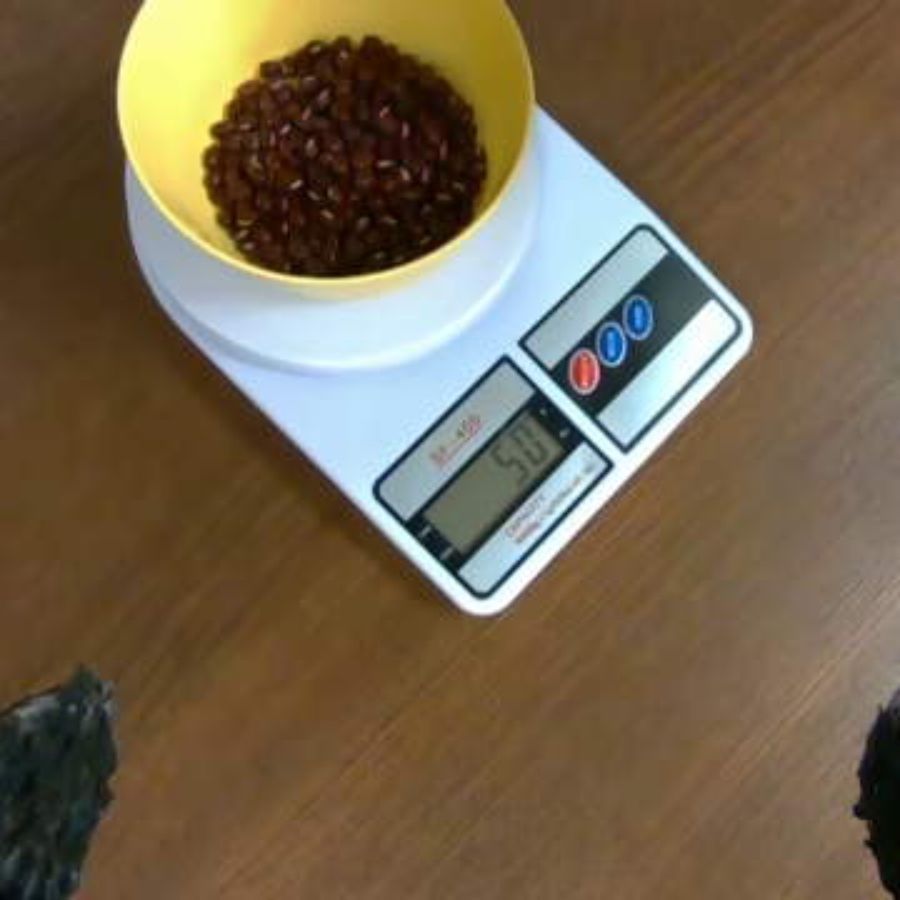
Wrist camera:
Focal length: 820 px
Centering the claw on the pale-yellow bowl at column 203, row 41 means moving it 0.094m left and 0.077m up.
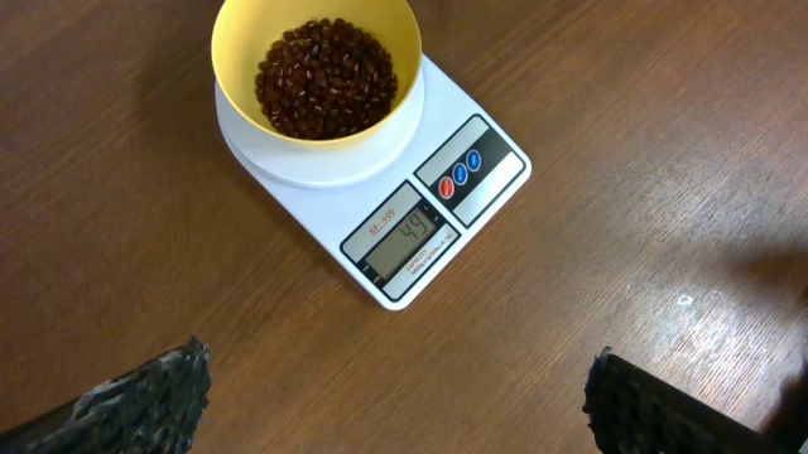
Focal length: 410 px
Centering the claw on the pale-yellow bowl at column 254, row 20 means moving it 0.094m left and 0.077m up.
